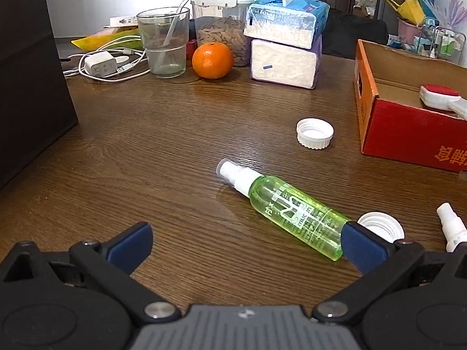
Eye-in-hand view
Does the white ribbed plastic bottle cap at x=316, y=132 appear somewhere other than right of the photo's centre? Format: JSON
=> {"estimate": "no"}
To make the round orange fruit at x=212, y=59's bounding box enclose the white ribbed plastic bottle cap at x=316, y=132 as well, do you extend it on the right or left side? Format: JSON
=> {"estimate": "right"}
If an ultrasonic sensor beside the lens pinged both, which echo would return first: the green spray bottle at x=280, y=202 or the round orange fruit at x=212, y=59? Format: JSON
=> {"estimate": "the green spray bottle"}
